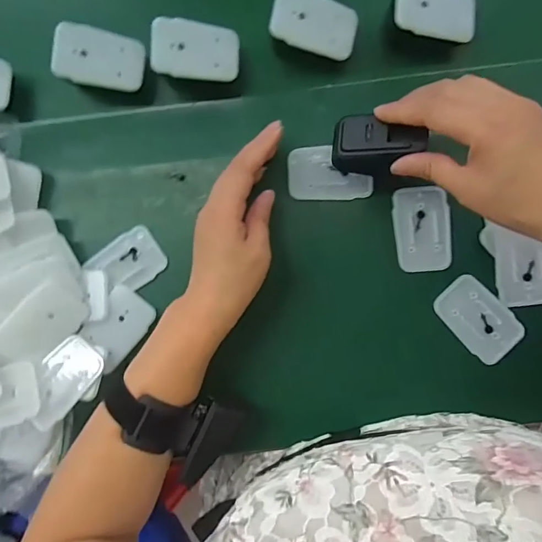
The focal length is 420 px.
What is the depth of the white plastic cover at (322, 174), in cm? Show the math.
Edge pixels: (287, 178), (373, 178)
Physical size ≈ 7.2 cm
Size in pixels = 373 − 287 = 86 px
Distance from the camera = focal length × physical size / size in pixels = 420 × 7.2 / 86 = 35.2 cm
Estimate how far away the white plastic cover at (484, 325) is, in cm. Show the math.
Edge pixels: (447, 287), (510, 350)
Physical size ≈ 7.4 cm
Size in pixels = √((510 − 447)² + (350 − 287)²) = 89 px
Distance from the camera = focal length × physical size / size in pixels = 420 × 7.4 / 89 = 34.9 cm
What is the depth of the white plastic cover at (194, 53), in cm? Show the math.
Edge pixels: (150, 45), (239, 53)
Physical size ≈ 7.1 cm
Size in pixels = √((239 − 150)² + (53 − 45)²) = 89 px
Distance from the camera = focal length × physical size / size in pixels = 420 × 7.1 / 89 = 33.5 cm
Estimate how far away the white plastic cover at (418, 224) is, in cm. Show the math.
Edge pixels: (421, 186), (421, 272)
Physical size ≈ 7.1 cm
Size in pixels = 272 − 186 = 86 px
Distance from the camera = focal length × physical size / size in pixels = 420 × 7.1 / 86 = 34.7 cm
